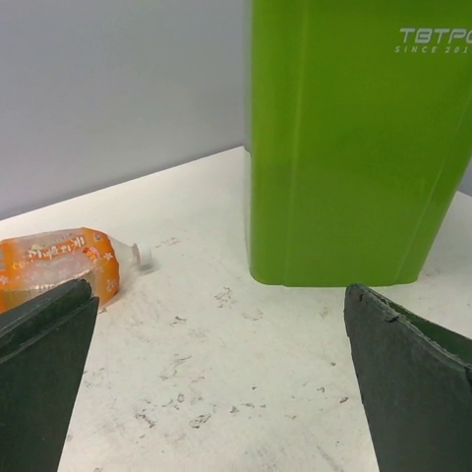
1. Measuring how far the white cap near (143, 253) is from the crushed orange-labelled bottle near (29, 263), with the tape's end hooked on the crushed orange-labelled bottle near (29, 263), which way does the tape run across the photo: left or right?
right
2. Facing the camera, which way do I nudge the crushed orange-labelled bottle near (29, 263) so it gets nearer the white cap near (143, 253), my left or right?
left
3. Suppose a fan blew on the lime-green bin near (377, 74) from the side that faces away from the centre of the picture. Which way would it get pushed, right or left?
left
